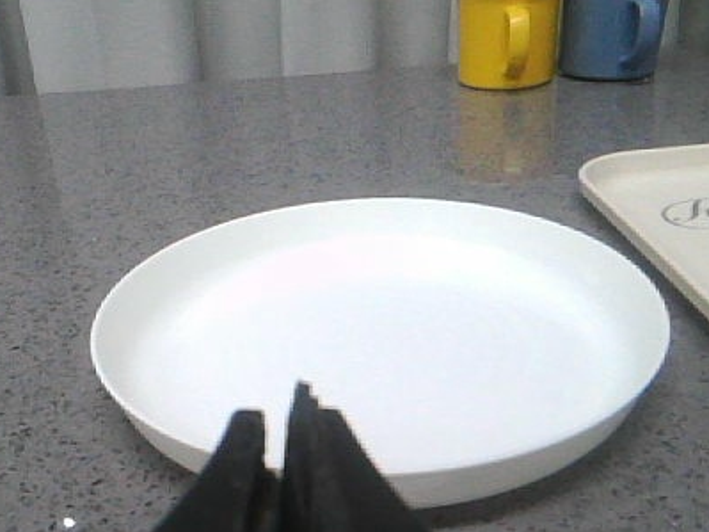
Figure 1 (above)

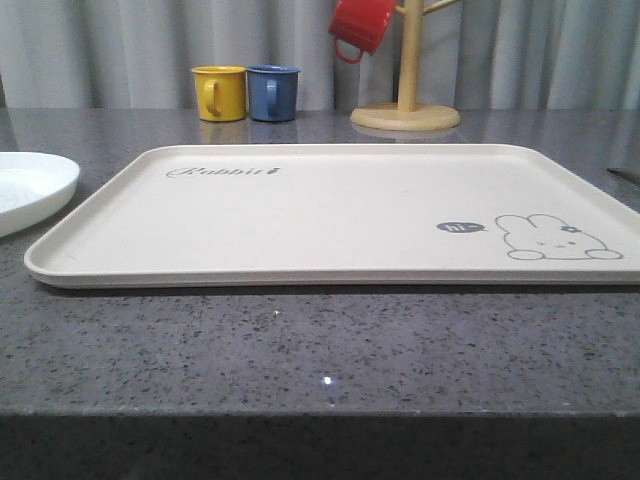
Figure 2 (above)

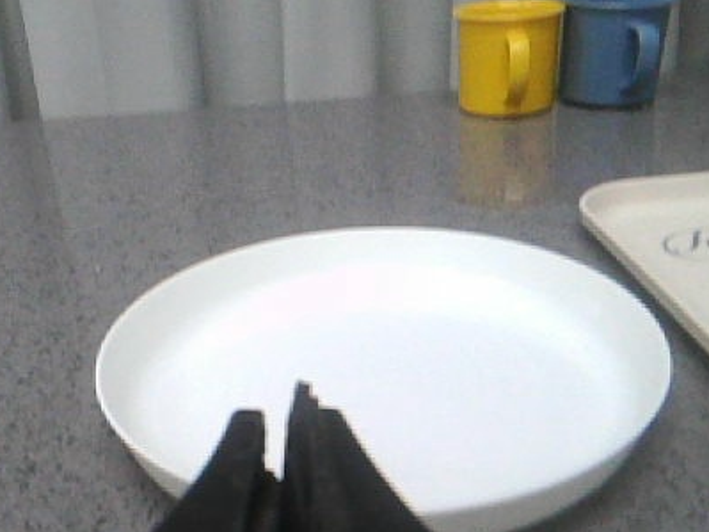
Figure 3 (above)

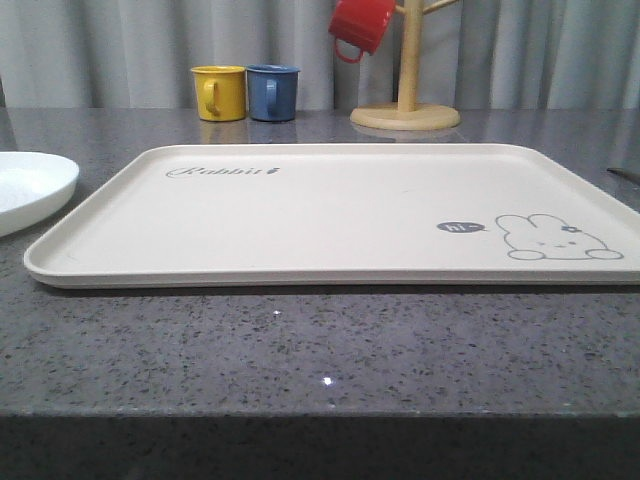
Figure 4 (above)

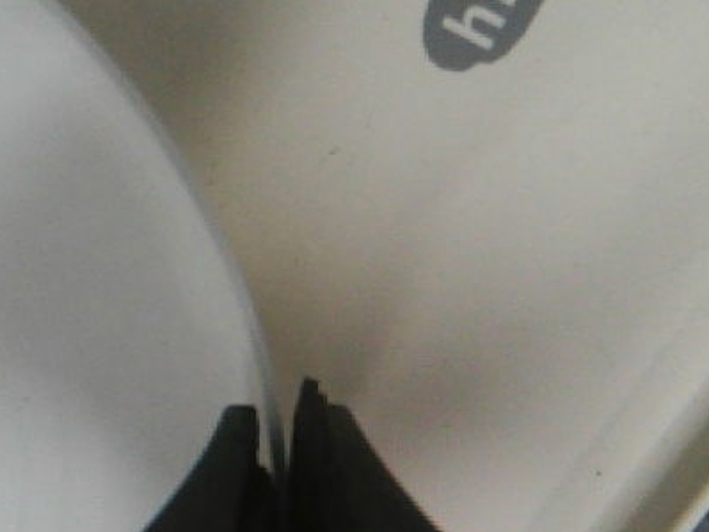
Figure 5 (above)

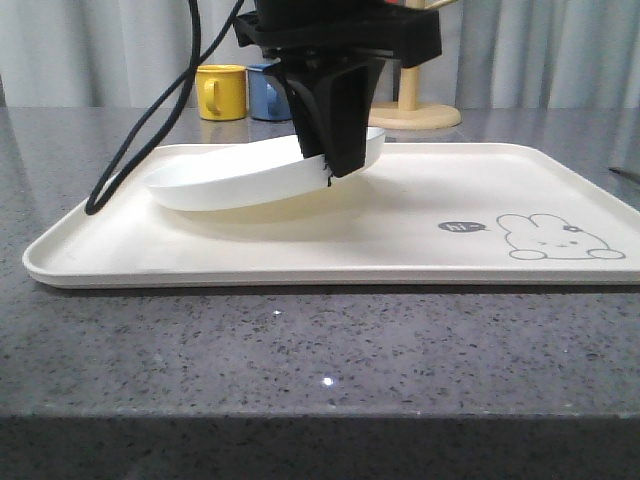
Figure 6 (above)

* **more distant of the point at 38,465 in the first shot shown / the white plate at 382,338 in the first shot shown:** white plate at 382,338 in the first shot shown
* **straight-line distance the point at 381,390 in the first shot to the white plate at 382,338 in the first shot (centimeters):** 3.3
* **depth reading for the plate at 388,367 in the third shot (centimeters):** 31.2
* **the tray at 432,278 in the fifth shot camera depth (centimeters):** 16.4
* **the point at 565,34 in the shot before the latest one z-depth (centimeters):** 16.1
